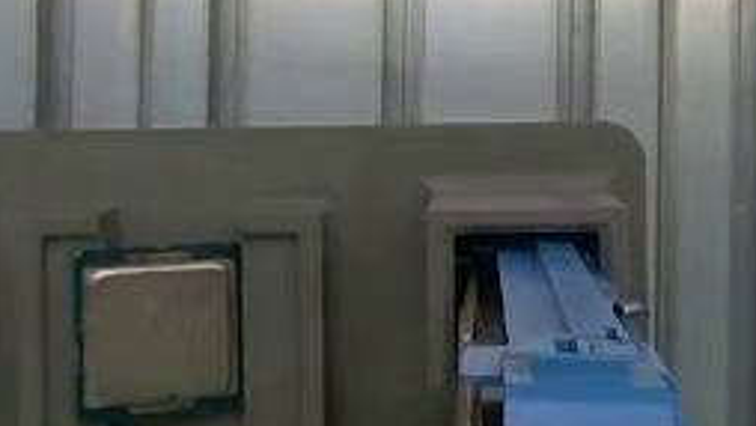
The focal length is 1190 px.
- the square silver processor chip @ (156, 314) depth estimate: 25.3 cm
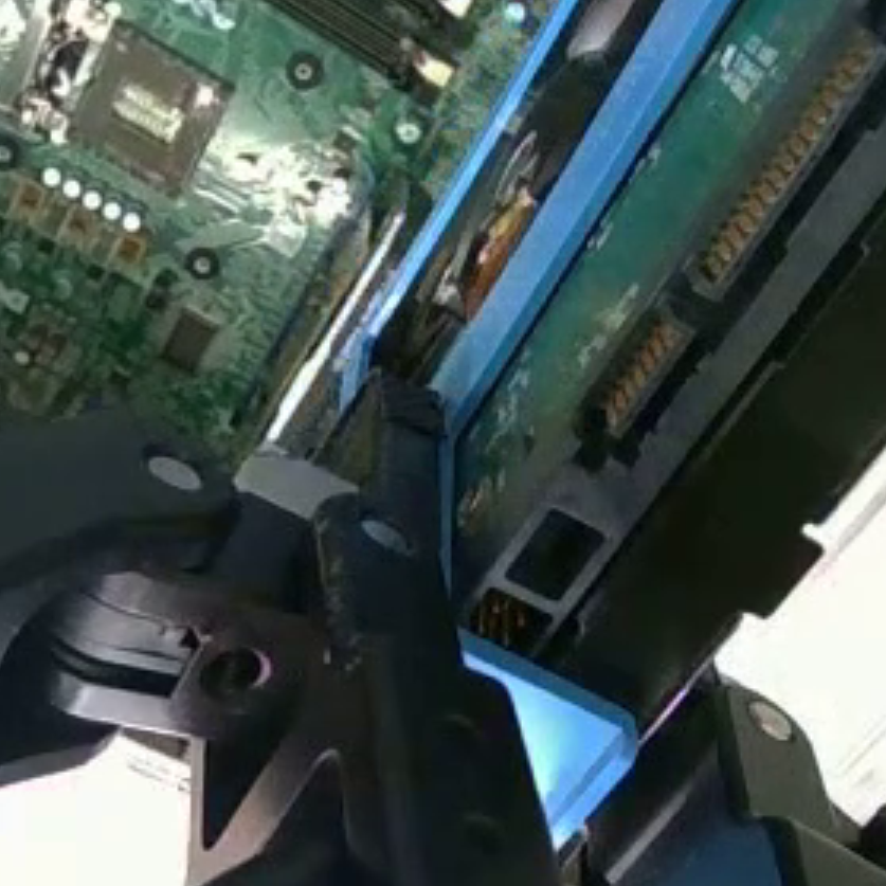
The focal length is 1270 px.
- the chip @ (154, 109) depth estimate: 41.0 cm
